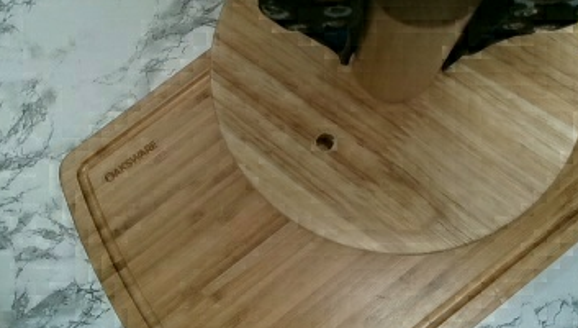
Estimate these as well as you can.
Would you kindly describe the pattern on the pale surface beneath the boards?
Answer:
It has a marble-like pattern of grey veins on white.
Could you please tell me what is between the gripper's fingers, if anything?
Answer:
A smooth, tan, rounded object
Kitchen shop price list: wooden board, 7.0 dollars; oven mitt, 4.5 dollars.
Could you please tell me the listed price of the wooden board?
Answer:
The wooden board is listed at 7.0 dollars.
For my depth test, please say which of the spot at column 213, row 20 and the spot at column 532, row 258 is the farther object.
Answer:
the spot at column 213, row 20
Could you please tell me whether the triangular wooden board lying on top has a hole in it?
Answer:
The wooden board on top does have a hole, but it is round rather than triangular.
